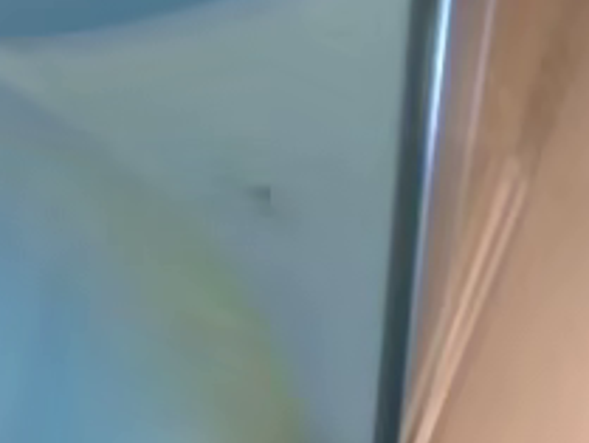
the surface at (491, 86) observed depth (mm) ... 969
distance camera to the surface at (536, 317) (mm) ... 979
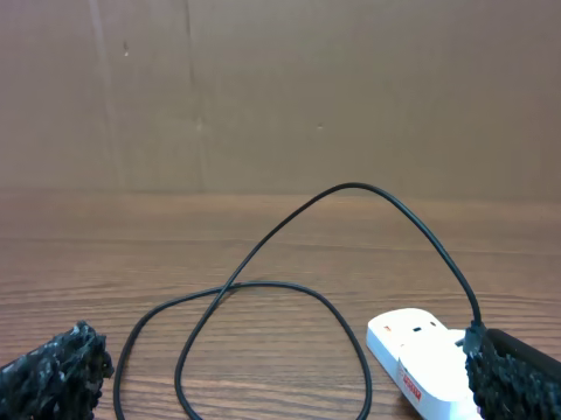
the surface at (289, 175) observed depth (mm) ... 627
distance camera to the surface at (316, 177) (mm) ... 625
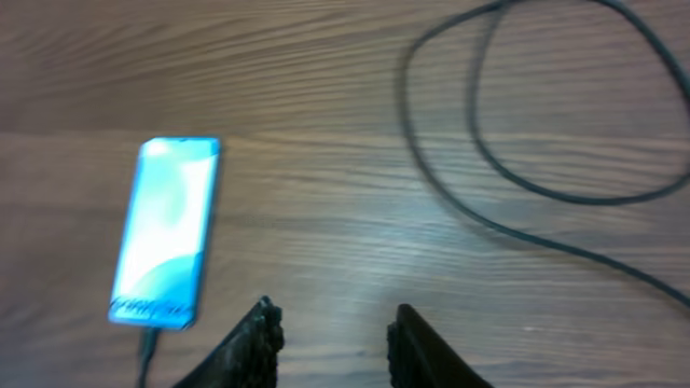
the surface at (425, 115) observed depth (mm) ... 283
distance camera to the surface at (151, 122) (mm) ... 327
